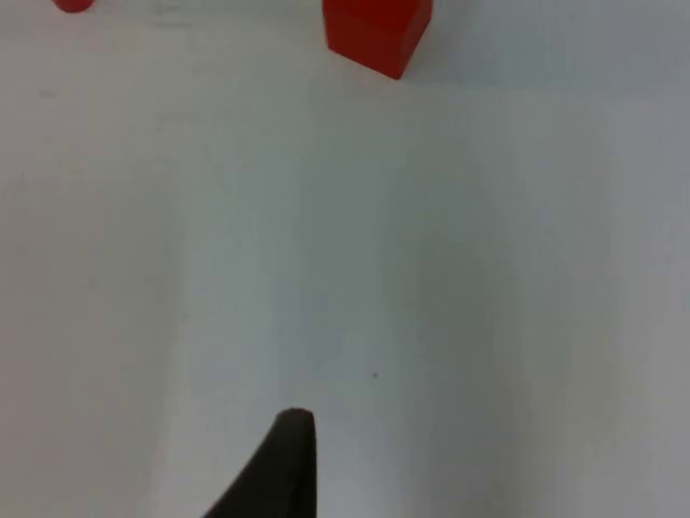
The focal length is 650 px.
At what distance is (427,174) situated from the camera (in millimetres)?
388

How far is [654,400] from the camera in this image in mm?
348

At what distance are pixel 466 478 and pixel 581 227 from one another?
0.154 metres

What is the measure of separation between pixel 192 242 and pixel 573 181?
0.224 meters

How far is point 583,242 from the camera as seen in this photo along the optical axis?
372 millimetres

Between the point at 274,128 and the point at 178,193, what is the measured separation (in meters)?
0.070

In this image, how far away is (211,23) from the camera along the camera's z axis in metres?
0.421

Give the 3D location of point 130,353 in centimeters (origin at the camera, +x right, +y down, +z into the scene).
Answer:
(-11.9, 4.2, 37.1)

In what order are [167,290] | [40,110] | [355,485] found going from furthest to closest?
[40,110] > [167,290] > [355,485]

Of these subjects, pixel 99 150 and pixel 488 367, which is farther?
pixel 99 150

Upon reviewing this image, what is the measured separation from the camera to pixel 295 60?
411 millimetres

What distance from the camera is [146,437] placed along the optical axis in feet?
1.177

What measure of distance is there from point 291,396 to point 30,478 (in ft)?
0.480

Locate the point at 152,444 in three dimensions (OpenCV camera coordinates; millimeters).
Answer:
(-103, 90, 358)

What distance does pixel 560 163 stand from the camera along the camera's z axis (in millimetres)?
385

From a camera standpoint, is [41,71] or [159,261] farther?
[41,71]

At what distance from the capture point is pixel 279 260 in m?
0.380
